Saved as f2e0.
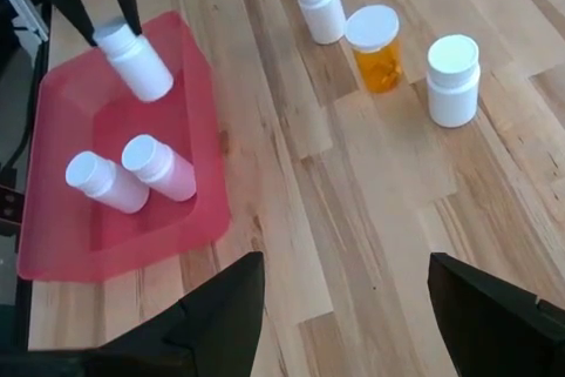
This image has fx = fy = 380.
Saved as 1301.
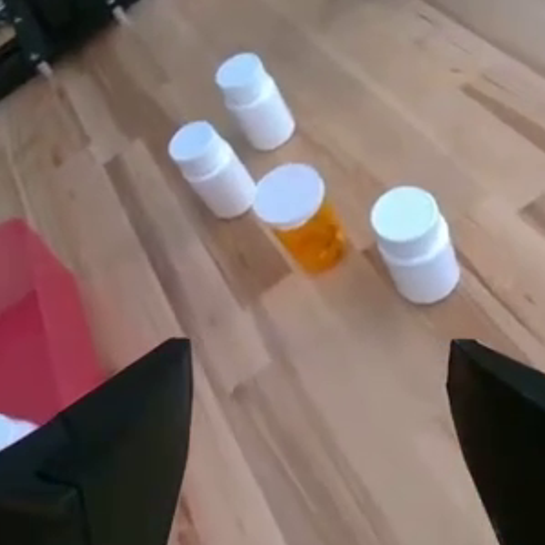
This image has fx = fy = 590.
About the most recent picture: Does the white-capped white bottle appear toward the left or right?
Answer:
right
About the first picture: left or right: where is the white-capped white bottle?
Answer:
left
